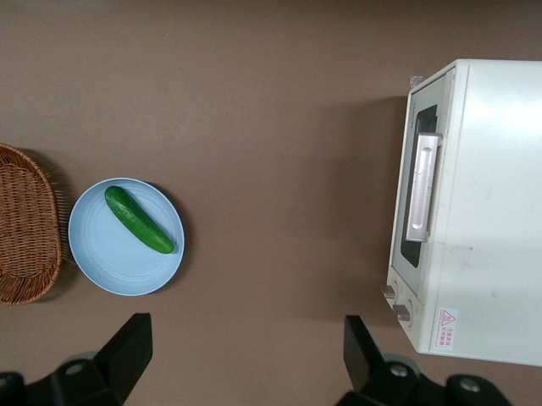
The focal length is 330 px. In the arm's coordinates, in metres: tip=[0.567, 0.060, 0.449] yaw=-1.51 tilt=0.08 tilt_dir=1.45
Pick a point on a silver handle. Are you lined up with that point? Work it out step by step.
Silver handle: at (429, 141)
Where the gripper would land: (289, 204)
Gap right in the picture: about 0.177 m
Gap up in the picture: about 0.096 m
Picture right, in the arm's axes = (cos(yaw), sin(yaw)) = (cos(-1.51), sin(-1.51)) = (0.061, -0.998)
Picture up, in the arm's axes = (-sin(yaw), cos(yaw)) = (0.998, 0.061)
Move = gap right * picture right + gap up * picture up = 0.177 * (0.061, -0.998) + 0.096 * (0.998, 0.061) = (0.107, -0.171) m
Goal = tip + move = (0.567, 0.060) + (0.107, -0.171) = (0.674, -0.111) m
Length of the move = sqrt(0.107^2 + (-0.171)^2) = 0.202 m
Lined up (within 0.02 m)? 0.202 >= 0.02, so no
